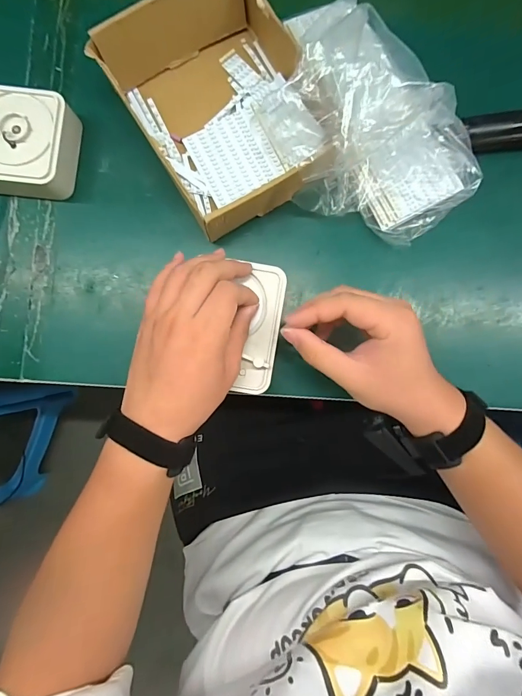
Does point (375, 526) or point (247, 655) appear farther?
point (375, 526)

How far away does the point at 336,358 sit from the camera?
1.007 ft

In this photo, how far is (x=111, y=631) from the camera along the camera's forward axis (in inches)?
12.56

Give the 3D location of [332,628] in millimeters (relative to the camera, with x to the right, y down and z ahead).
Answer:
(52, 200, 281)

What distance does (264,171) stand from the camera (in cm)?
38.7

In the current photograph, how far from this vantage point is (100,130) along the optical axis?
392 millimetres

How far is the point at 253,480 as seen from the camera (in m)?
0.497

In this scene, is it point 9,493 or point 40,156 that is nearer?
point 40,156

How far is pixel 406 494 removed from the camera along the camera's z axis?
17.82 inches

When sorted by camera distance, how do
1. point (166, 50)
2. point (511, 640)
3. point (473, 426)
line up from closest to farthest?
point (511, 640)
point (473, 426)
point (166, 50)

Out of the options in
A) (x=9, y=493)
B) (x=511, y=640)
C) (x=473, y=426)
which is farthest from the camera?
(x=9, y=493)

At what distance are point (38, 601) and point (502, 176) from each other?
62.6 cm

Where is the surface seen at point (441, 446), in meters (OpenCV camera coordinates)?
(0.152, 0.082, 0.319)

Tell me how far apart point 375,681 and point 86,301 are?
0.397m

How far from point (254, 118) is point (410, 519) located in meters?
0.475

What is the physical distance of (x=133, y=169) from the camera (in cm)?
39.7

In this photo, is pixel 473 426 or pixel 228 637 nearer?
pixel 473 426

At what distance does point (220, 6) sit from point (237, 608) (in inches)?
24.07

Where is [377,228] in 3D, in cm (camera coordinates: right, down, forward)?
(12.6, -13.1, 38.9)

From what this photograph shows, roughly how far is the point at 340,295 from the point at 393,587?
0.256m

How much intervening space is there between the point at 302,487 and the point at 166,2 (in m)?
0.556

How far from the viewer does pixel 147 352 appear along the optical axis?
29.6 centimetres

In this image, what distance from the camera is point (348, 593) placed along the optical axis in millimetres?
330
